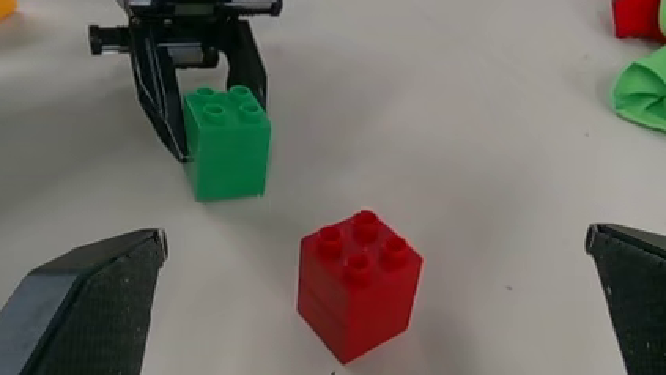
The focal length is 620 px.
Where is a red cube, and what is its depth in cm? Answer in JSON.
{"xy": [358, 274], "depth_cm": 20.2}
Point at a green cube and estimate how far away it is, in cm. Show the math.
Pixel: (225, 122)
Edges: (226, 93), (229, 197)
Size in the image = sqrt((229 - 226)**2 + (197 - 93)**2) = 104 px
Actual size ~ 4.7 cm
Depth = focal length * actual size / size in the image = 620 * 4.7 / 104 = 28.0 cm
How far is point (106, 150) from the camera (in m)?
0.30
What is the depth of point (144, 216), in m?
0.27
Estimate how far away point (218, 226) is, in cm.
27.3
